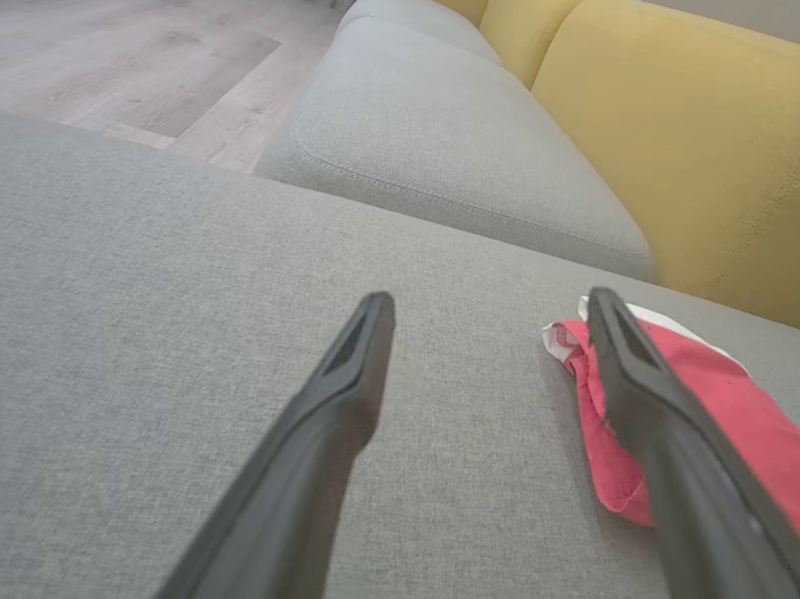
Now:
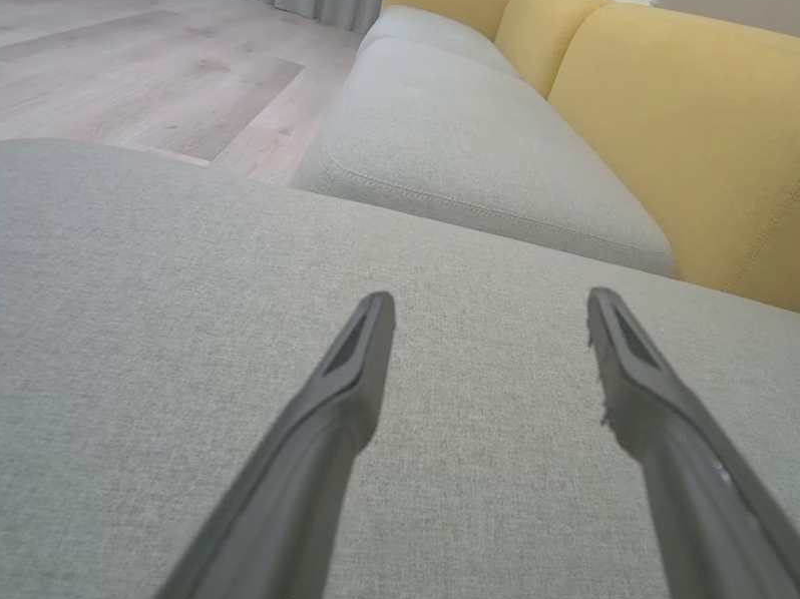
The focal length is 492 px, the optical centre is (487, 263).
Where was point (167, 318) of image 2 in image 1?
[91, 326]
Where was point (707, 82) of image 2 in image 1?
[693, 81]
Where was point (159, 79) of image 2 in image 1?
[125, 49]
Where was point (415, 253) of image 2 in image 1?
[382, 254]
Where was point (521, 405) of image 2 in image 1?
[490, 430]
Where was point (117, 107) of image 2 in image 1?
[77, 77]
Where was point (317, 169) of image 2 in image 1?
[283, 155]
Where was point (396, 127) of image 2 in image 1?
[371, 113]
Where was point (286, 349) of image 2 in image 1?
[227, 365]
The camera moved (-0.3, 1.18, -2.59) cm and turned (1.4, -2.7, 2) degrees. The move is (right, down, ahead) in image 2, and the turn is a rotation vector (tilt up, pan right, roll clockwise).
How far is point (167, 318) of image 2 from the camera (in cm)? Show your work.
Same point in image 1: (91, 326)
Lens distortion: too large to triangulate
Depth by eye ≈ 25.0 cm
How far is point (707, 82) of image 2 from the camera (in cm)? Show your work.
Same point in image 1: (693, 81)
Lens distortion: small
Corrected for the turn = (693, 81) rotated by (-1.4, 2.7, -2) degrees = (712, 83)
Parallax in x = 712 - 707 = 5 px, too small to triangulate
Depth by eye ≈ 84.3 cm
